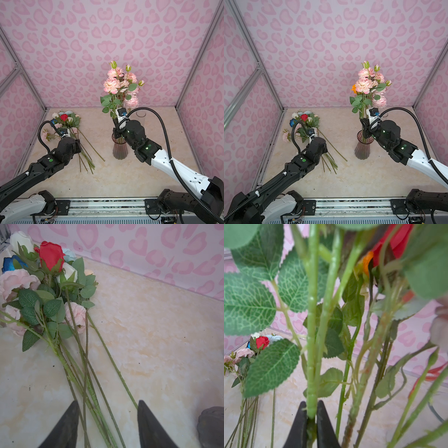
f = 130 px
the point at (250, 419) camera range (centimetres) = 33.7
distance from camera to the point at (335, 375) (centimetres) = 13.1
the point at (244, 359) to the point at (283, 417) dist (centimetres) = 25.6
sensor-to-point at (283, 417) distance (centimetres) = 36.9
the point at (240, 381) camera depth (centimetres) = 39.5
